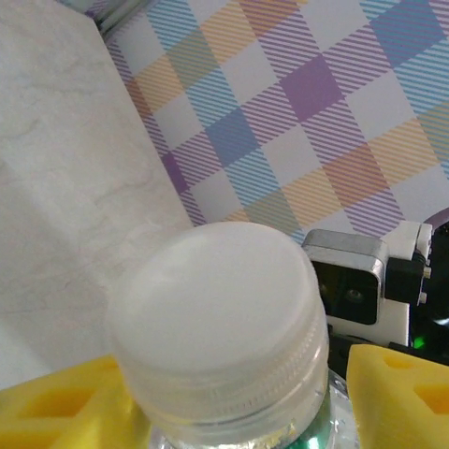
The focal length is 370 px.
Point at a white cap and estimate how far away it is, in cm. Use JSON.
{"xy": [216, 326], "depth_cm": 6.4}
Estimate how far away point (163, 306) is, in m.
0.068
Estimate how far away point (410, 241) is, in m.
0.181
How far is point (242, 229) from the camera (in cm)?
8.1
